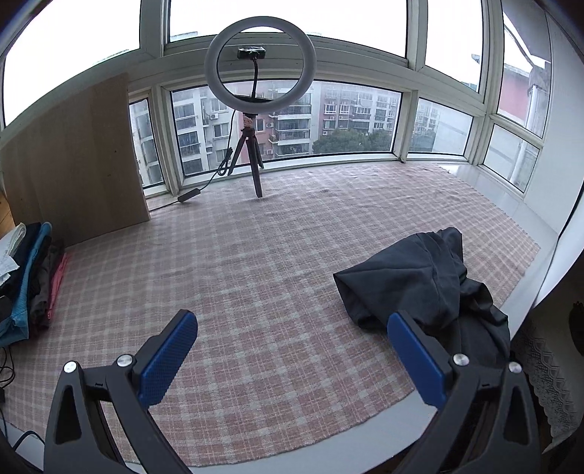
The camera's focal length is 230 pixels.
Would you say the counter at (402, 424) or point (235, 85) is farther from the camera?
point (235, 85)

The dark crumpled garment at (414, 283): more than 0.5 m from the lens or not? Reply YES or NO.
NO

